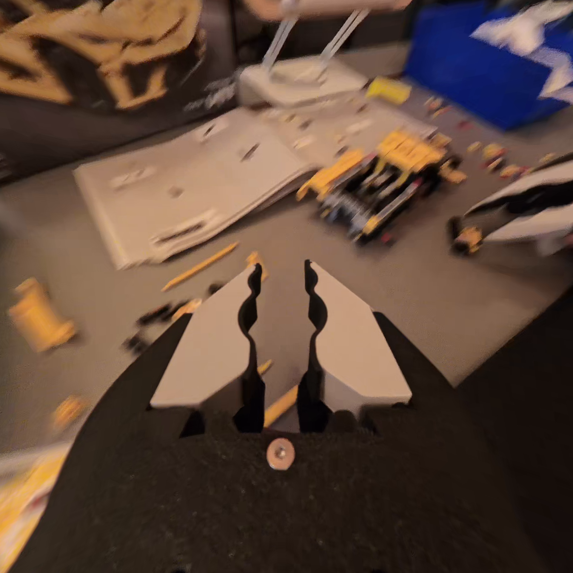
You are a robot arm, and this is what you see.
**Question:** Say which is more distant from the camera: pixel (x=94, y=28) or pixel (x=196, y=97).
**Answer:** pixel (x=196, y=97)

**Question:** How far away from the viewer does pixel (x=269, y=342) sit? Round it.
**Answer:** about 0.22 metres

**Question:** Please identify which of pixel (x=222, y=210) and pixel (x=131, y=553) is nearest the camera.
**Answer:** pixel (x=131, y=553)

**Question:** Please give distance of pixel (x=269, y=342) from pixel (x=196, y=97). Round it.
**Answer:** about 0.40 metres

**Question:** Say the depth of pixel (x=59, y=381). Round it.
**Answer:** about 0.19 metres

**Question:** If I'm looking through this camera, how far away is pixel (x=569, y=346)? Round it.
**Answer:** about 0.21 metres

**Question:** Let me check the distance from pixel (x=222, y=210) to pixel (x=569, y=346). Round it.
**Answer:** about 0.37 metres

